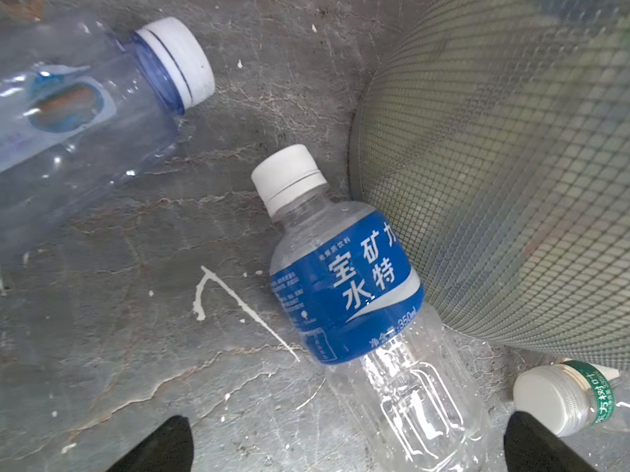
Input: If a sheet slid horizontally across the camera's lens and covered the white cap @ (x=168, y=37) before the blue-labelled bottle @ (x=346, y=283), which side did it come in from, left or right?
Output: Left.
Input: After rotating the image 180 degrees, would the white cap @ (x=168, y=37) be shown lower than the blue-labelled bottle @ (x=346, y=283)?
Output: Yes.
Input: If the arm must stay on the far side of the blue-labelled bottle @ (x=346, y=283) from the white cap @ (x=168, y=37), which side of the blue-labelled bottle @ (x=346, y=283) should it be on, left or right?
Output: Right.
